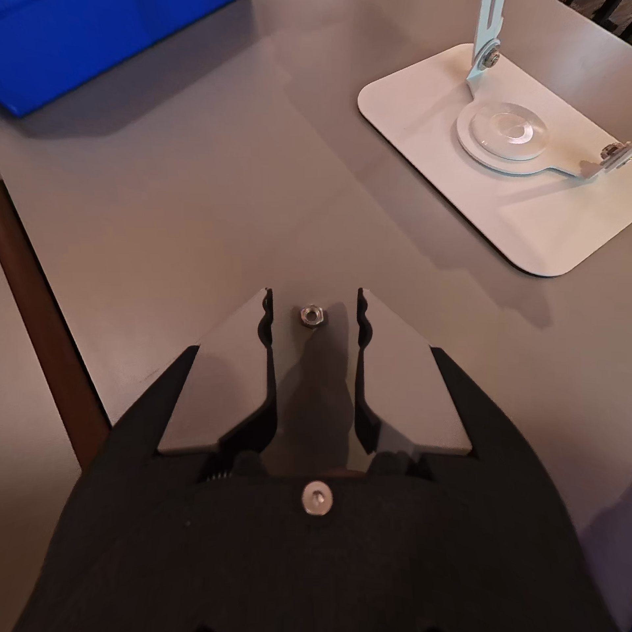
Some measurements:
Prompt: The small silver nut at pixel <312, 314> to the blue bin at pixel <85, 44>, how far?
Response: 29.0 cm

Prompt: Which of the blue bin at pixel <85, 44> and the small silver nut at pixel <312, 314> is at the front, depth-wise?
Response: the small silver nut

Prompt: What is the distance between the camera and the point at <272, 418>?
Response: 7.7 cm

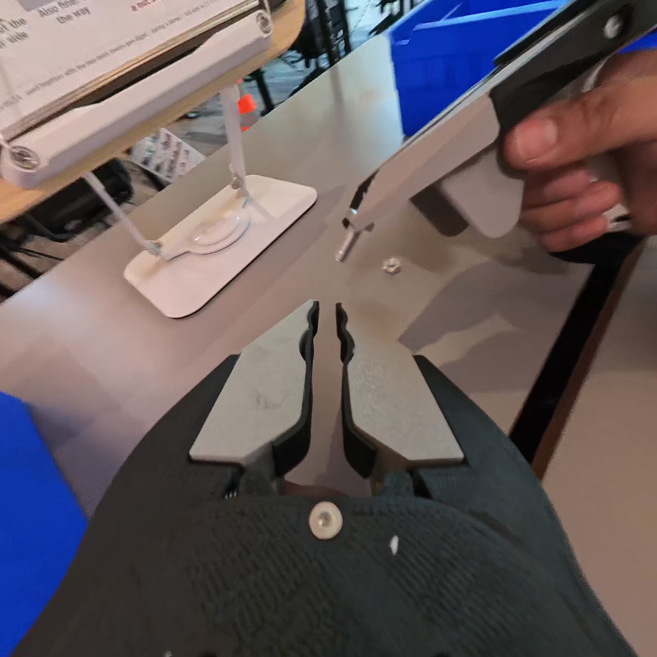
Prompt: The bolt at pixel <344, 245> to the grey table at pixel <106, 337>, how far?
Response: 28.8 cm

Prompt: Which of the bolt at pixel <344, 245> and the blue bin at pixel <444, 64> is at the front, depth-wise?
Response: the bolt

Prompt: What is the distance between the camera and the small hex nut at pixel <391, 265>?
Response: 24.4 cm

